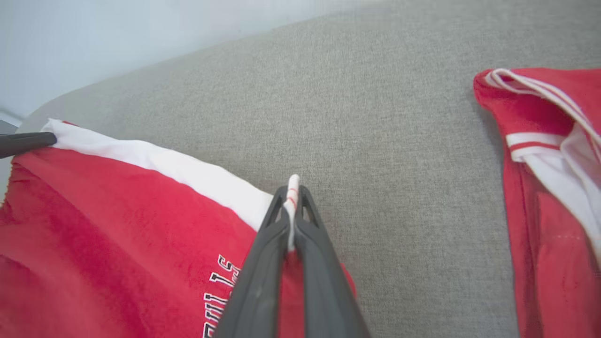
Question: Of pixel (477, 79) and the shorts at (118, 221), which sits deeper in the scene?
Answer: The farther one is the shorts at (118, 221).

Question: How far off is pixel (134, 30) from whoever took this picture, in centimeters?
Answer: It's about 43.4 cm away.

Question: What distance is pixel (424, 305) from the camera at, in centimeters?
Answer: 12.3 cm.

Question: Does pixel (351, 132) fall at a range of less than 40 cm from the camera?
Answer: Yes.

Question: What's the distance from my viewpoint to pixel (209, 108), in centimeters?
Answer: Around 23.6 cm.

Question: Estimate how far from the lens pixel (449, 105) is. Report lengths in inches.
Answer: Around 6.4 in.

